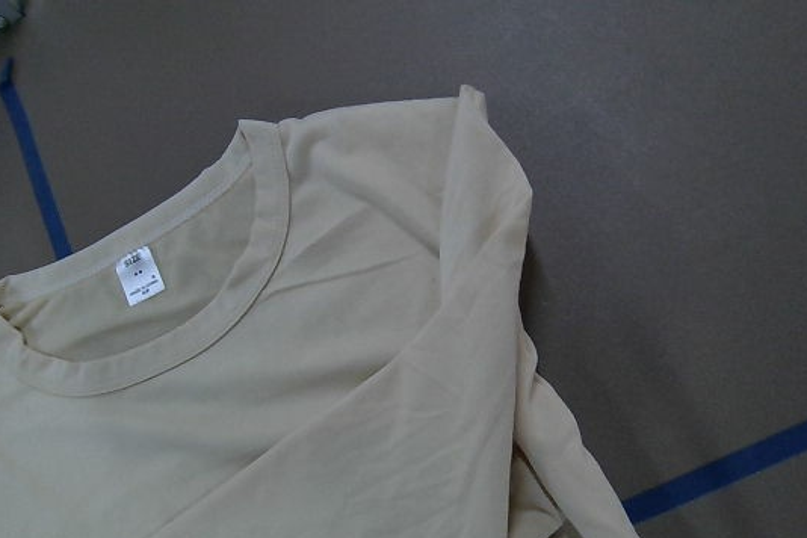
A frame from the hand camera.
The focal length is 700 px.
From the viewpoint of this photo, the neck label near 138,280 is 35.2 centimetres away.
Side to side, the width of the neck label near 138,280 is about 2.2 centimetres.
